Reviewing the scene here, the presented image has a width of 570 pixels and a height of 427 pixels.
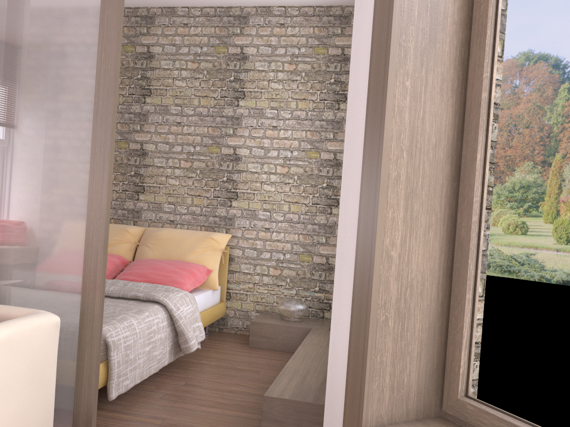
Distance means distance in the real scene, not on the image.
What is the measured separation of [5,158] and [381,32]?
72.8 inches

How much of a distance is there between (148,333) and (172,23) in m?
3.35

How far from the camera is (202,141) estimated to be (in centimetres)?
535

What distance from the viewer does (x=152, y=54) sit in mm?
5467

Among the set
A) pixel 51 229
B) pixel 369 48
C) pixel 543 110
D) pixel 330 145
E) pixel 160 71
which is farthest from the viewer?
pixel 160 71

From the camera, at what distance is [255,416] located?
3.22 meters

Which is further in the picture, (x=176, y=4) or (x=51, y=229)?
(x=176, y=4)

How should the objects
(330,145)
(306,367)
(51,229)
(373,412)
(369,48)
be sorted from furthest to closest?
(330,145)
(306,367)
(51,229)
(369,48)
(373,412)

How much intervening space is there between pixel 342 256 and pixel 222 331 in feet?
11.1

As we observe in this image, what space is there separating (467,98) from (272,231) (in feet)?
10.7

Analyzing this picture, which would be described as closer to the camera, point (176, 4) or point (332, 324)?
point (332, 324)

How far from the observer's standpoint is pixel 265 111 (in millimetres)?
5225

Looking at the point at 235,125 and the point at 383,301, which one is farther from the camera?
the point at 235,125

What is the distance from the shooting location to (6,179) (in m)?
2.57

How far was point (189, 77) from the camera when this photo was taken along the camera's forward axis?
17.7 ft

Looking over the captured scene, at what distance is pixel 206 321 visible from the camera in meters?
4.70

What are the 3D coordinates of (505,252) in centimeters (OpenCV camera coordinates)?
(80, 14, 193)

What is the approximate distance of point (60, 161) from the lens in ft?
8.23

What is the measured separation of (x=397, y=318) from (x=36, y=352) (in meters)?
1.45

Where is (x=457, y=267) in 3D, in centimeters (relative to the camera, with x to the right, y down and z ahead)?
(68, 21, 209)

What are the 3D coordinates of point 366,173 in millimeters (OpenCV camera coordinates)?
(308, -152, 2028)

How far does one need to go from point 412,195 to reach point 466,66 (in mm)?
578

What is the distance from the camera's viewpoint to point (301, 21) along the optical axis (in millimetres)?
5157
